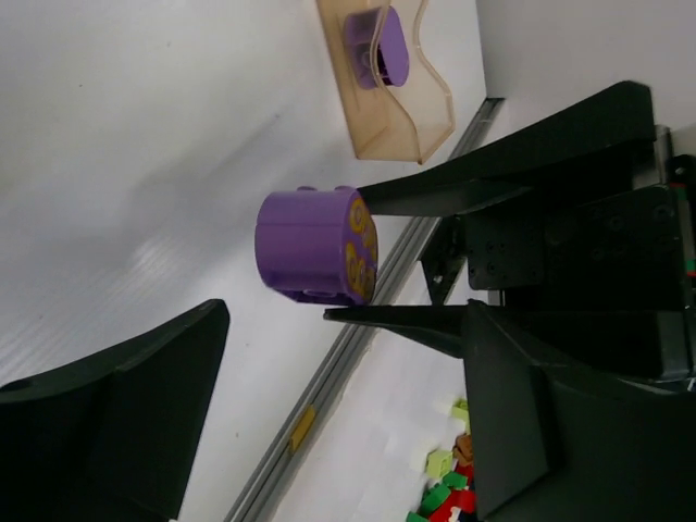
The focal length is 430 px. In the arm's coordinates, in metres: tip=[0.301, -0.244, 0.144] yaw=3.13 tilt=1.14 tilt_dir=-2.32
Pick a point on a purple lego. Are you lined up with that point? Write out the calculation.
Purple lego: pixel (315, 236)
Going straight down, the gripper lands at: (129, 274)
Offset right in the image ≈ -0.003 m
Offset up in the image ≈ 0.027 m
Image right, in the arm's axes = (cos(yaw), sin(yaw)) = (cos(3.13), sin(3.13)) = (-1.000, 0.012)
Image up, in the arm's axes = (-sin(yaw), cos(yaw)) = (-0.012, -1.000)
Move = offset right · image right + offset up · image up = -0.003 · (-1.000, 0.012) + 0.027 · (-0.012, -1.000) = (0.003, -0.027) m
Goal = tip + move = (0.301, -0.244) + (0.003, -0.027) = (0.304, -0.271) m
Length of the move = √(0.003² + (-0.027)²) = 0.027 m
Lined up (within 0.02 m)? 0.027 ≥ 0.02, so no
